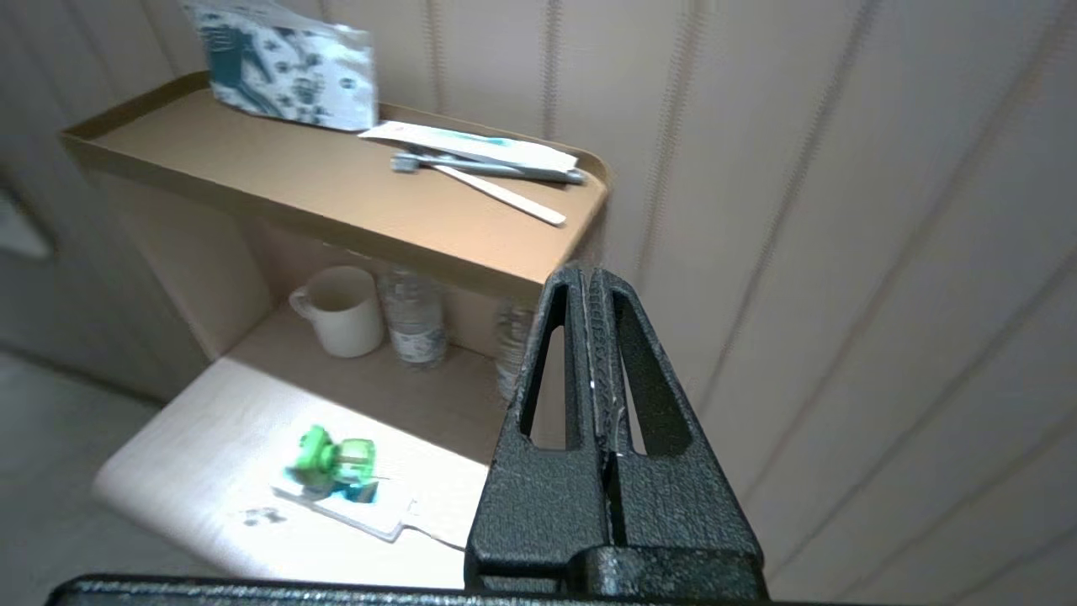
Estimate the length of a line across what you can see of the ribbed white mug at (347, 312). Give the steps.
Physical span ≈ 13.0 cm
Edge pixels: (318, 273), (375, 348)
Span in the image = √((375 − 318)² + (348 − 273)²) = 94 px
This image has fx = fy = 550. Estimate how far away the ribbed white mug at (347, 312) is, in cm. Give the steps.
Depth = focal length × physical span ÷ span in the image = 550 × 13.0 ÷ 94 = 76.1 cm
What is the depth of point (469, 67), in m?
0.536
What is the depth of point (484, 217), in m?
0.462
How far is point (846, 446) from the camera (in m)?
0.706
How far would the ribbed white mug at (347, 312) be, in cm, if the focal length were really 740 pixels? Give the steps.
Depth = focal length × physical span ÷ span in the image = 740 × 13.0 ÷ 94 = 102.3 cm
